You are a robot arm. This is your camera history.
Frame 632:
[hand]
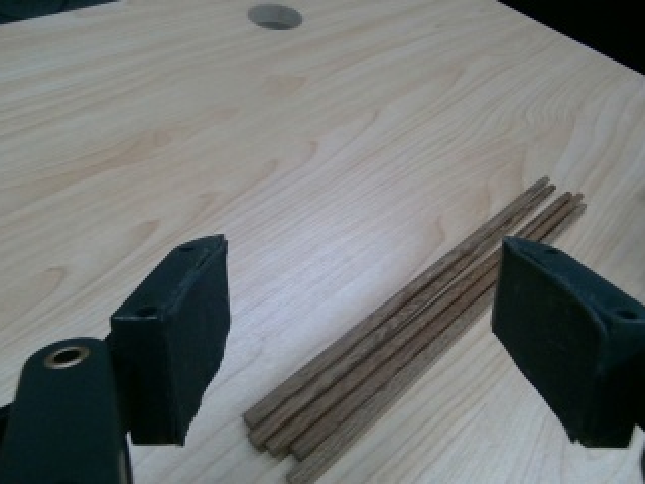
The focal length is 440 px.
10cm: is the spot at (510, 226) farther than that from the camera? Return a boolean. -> True
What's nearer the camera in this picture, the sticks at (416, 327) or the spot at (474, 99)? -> sticks at (416, 327)
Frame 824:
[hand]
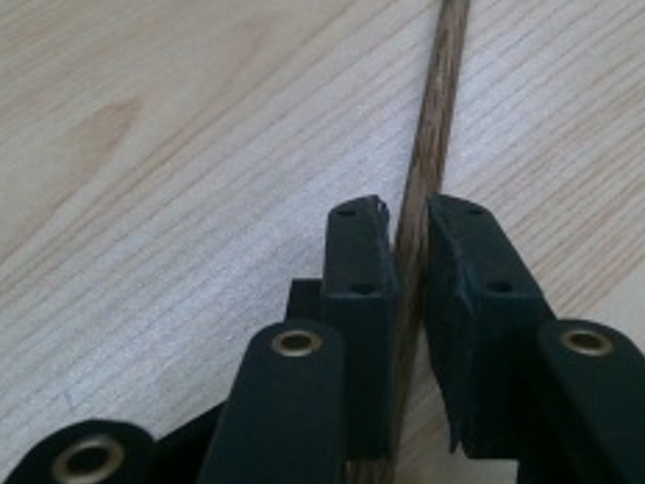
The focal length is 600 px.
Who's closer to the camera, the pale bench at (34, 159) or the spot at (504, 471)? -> spot at (504, 471)
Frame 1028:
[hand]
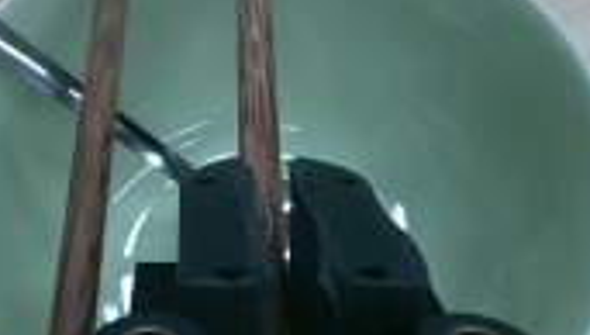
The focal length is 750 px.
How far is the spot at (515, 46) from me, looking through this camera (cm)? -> 15.0
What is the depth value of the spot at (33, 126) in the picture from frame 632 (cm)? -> 26.4
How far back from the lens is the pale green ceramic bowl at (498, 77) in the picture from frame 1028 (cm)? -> 15.5
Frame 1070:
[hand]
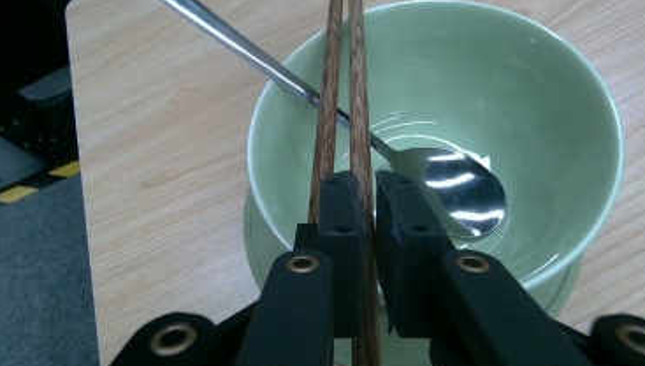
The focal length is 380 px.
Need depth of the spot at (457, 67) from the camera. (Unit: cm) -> 16.6
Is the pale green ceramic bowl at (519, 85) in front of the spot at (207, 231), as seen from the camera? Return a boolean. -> True
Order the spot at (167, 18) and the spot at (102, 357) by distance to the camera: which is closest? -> spot at (102, 357)
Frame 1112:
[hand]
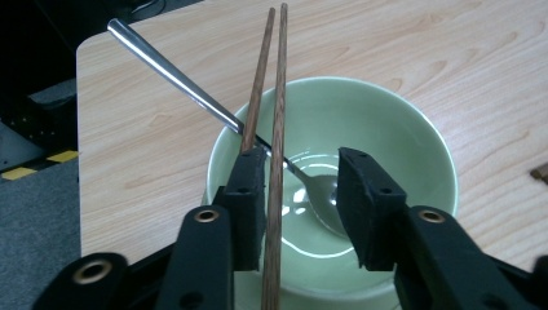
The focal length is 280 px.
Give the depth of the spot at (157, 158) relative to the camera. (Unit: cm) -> 23.7
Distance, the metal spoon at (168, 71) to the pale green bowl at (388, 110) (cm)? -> 12.4
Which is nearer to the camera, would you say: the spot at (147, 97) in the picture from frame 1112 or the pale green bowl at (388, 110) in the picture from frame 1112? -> pale green bowl at (388, 110) in the picture from frame 1112
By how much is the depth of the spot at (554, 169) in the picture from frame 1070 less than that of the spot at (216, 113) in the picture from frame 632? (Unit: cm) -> 15.4
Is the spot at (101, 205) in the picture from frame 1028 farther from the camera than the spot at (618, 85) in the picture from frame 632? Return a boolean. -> False
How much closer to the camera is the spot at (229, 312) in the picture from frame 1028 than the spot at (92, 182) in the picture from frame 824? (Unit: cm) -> 4.5
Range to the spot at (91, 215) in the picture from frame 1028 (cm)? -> 9.3
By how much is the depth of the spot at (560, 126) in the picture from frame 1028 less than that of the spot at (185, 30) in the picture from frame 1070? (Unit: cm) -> 14.3
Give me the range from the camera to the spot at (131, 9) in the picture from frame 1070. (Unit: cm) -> 31.1
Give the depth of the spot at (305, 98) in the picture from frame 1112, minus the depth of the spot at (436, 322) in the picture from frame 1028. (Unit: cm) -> 9.9
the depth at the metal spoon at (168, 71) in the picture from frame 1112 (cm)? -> 14.4
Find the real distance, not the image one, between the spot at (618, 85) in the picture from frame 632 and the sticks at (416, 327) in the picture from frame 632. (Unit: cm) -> 35.4
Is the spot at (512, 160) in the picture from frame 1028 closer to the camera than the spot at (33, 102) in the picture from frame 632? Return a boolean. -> True
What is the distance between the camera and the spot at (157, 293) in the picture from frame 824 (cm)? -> 11.5
